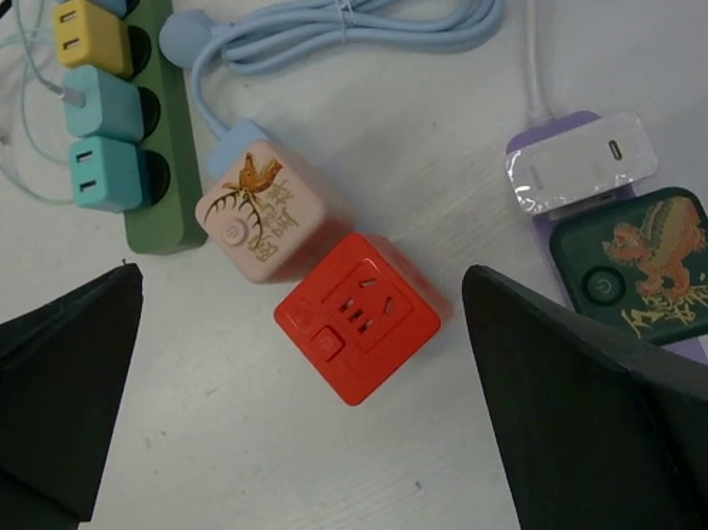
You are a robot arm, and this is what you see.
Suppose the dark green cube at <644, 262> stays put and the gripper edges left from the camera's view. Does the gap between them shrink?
no

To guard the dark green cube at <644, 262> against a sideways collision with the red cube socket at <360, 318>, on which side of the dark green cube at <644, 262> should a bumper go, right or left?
left

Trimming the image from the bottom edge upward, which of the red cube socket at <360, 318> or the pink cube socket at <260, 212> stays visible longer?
the pink cube socket

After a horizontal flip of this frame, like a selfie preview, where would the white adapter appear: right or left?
left

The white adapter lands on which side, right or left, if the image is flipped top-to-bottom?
right

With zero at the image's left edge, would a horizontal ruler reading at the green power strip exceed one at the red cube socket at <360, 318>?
no

